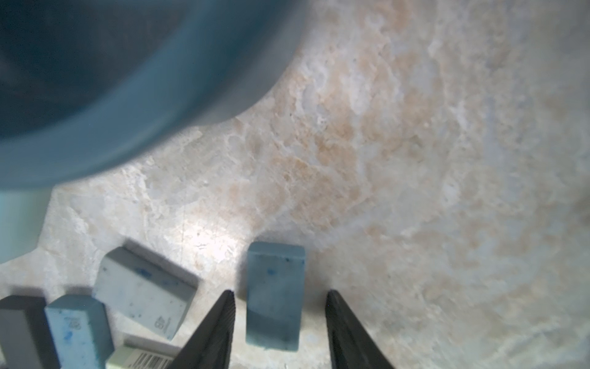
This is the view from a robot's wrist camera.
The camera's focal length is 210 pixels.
Input: Scanning the photo from its right edge to its left, does the centre come after or before the marble?
Output: After
Input: If a divider were set up midway between the marble and the blue eraser at <76, 314>, which compartment would the blue eraser at <76, 314> end up in, from the camera's view: left or right?
Output: Left
Input: To crop the grey eraser at <136, 288> out of the photo while keeping the marble, which edge should you trim from: top or bottom?
Output: Bottom
Input: A gripper heading camera-right to come level with the grey eraser at <136, 288> halts here. Which error is this, stopped short or overshot?
Output: Overshot
Input: If the items were numbered upward starting from the bottom of the picture, which of the grey eraser at <136, 288> or the marble gets the smaller number?
Output: The grey eraser
Input: Would you disagree or agree that, from the camera's view, the blue eraser at <76, 314> is not on the gripper's right?
Output: Agree
